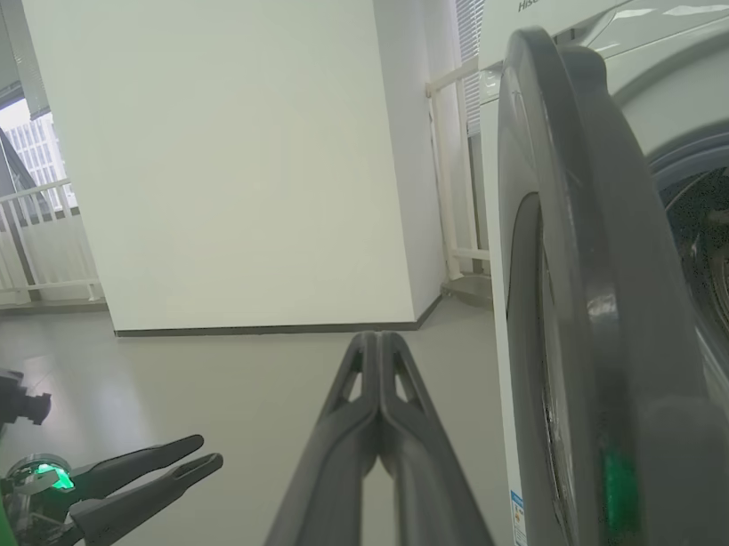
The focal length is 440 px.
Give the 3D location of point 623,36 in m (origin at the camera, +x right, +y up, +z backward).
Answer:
(0.221, 0.202, -0.383)

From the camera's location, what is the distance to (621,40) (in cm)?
38.5

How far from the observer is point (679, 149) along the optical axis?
0.364 m

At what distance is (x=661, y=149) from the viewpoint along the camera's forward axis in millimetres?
376

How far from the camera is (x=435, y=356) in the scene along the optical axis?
1.712 metres

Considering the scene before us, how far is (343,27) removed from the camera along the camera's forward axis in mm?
1610

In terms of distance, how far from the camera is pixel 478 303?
2198 mm

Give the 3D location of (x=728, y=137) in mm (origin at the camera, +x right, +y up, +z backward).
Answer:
(274, 102, -329)

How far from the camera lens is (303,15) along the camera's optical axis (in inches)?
64.66

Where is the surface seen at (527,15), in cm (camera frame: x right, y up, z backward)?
(17.6, 27.9, -49.1)

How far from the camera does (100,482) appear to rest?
0.831 feet

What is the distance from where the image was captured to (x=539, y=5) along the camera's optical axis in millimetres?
474
